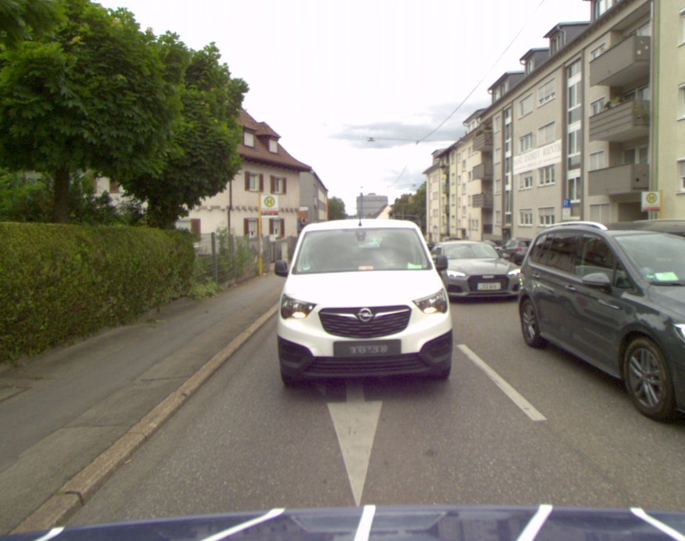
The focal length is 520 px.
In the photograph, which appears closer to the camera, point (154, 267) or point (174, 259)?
point (154, 267)

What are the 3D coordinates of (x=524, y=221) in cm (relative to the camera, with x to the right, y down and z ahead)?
(1400, -381, 3854)

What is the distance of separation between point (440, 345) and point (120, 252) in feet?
18.5

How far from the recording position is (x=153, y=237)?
10099mm

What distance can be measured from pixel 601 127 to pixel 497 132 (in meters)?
21.9

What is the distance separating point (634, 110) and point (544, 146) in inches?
514

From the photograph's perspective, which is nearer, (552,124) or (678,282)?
(678,282)

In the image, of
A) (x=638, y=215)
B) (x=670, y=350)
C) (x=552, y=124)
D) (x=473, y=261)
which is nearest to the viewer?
(x=670, y=350)

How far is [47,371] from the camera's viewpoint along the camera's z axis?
657cm

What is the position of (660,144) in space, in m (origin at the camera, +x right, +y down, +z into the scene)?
(13.46, -5.31, 20.87)

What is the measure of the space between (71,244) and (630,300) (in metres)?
6.66

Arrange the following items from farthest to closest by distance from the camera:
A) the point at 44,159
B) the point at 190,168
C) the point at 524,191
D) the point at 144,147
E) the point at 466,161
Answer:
the point at 466,161
the point at 524,191
the point at 190,168
the point at 144,147
the point at 44,159

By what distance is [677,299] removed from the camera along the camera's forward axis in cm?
427

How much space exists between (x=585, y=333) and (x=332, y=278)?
336 centimetres

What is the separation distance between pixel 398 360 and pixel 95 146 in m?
4.97

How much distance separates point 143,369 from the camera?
22.0 feet

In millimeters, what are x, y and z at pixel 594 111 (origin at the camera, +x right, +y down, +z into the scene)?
(13803, -8635, 27030)

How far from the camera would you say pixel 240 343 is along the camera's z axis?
825cm

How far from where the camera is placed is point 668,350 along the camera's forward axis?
377cm

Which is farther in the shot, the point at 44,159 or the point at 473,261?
the point at 473,261

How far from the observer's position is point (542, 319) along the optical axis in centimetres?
627

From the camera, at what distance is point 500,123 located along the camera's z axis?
44494 mm

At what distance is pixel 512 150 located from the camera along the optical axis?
42094mm
